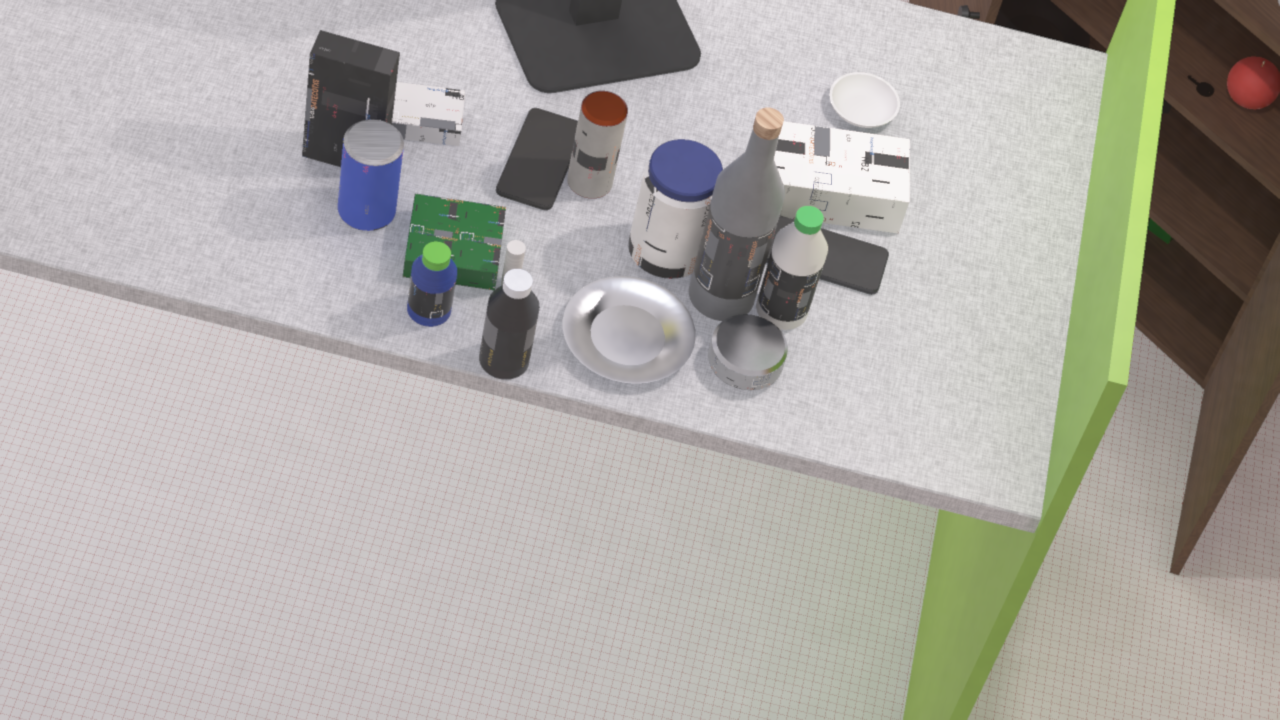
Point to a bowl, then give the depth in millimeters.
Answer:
[864,99], 3397 millimeters

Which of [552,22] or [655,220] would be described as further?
[552,22]

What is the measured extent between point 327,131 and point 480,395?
98.5cm

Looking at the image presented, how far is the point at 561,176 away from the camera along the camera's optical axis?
3249mm

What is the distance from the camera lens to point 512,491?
157.97 inches

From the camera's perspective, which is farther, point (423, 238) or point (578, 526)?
point (578, 526)

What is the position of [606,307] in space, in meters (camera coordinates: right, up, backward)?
(-0.037, 0.059, -3.149)

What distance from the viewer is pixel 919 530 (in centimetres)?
407.4

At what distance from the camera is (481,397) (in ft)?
13.46

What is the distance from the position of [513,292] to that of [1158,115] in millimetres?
733

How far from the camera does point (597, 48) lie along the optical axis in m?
3.38

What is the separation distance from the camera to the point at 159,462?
3.96 metres

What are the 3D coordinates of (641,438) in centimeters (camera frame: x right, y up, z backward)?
(0.2, -11.4, -410.0)

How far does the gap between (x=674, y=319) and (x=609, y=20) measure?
454 mm

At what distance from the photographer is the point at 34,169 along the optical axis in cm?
315.4

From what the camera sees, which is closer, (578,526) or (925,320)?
(925,320)

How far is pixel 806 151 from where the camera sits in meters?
3.26

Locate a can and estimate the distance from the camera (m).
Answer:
[747,352], 3.101 m

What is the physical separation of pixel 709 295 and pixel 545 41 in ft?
1.41
